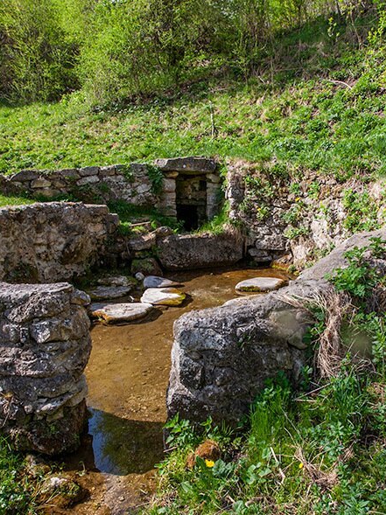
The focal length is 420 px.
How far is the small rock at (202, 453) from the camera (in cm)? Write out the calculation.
Edges: (188, 468), (216, 442)
Physical span ≈ 27.5 cm
Span in the image = √((216 - 188)² + (468 - 442)²) = 38 px
Distance from the camera = focal length × physical span / span in the image = 420 × 27.5 / 38 = 303.9 cm
